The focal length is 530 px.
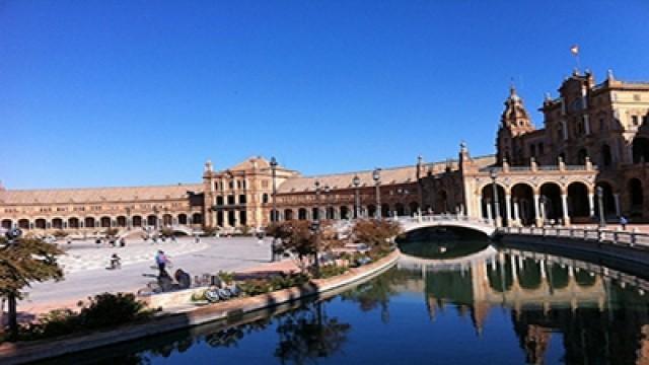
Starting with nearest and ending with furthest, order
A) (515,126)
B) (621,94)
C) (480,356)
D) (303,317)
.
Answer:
(480,356)
(303,317)
(621,94)
(515,126)

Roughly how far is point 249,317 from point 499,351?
28.5 feet

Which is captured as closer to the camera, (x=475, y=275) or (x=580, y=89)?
(x=475, y=275)

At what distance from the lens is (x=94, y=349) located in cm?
1458

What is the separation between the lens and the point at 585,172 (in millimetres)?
58719

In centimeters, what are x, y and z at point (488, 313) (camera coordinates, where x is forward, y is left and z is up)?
(1991, -611, -490)

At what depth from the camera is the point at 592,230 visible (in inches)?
1384

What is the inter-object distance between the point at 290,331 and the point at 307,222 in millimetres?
9067

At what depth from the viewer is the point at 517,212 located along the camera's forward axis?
61.2 meters

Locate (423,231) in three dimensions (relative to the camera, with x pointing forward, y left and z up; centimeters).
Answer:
(6738, -1249, -621)

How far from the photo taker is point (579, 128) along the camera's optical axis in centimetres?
6375

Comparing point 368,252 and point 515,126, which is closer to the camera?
point 368,252

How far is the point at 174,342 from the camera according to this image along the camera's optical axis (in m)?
16.2

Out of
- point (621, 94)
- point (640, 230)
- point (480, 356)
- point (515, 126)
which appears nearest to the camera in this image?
point (480, 356)

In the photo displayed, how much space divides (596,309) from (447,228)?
45.3m

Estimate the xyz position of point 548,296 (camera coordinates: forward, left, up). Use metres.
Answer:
(22.84, -9.58, -4.89)

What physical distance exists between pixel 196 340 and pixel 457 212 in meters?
45.9

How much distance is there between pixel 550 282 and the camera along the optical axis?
26891 mm

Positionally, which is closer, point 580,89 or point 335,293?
point 335,293

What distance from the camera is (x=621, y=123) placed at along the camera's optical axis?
58.2m

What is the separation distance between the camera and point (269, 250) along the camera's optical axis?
1764 inches

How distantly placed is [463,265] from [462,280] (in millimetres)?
7481

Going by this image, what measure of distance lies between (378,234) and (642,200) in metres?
35.4
